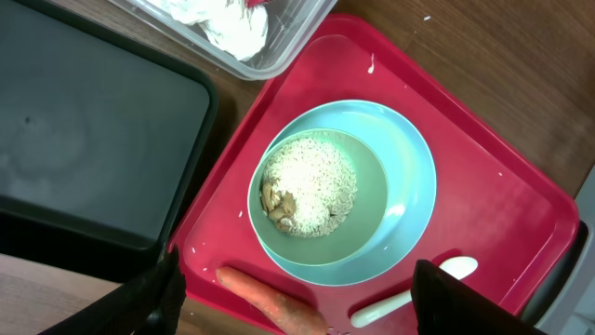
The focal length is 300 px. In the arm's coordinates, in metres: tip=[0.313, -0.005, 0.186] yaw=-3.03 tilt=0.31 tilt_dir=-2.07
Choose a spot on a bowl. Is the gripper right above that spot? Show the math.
Bowl: pixel (325, 250)
Going straight down, the gripper lands at: (261, 170)
Offset right in the picture: about 0.059 m
Offset up in the picture: about -0.079 m
Picture right, in the arm's axes = (cos(yaw), sin(yaw)) = (cos(-3.03), sin(-3.03)) = (-0.994, -0.111)
Picture up, in the arm's axes = (-sin(yaw), cos(yaw)) = (0.111, -0.994)
Move = offset right * picture right + offset up * picture up = 0.059 * (-0.994, -0.111) + (-0.079) * (0.111, -0.994) = (-0.067, 0.072) m
New position = tip + move = (0.313, -0.005) + (-0.067, 0.072) = (0.246, 0.067) m
Distance to move = sqrt((-0.067)^2 + 0.072^2) = 0.098 m
Lined up (within 0.02 m)? 0.098 >= 0.02, so no
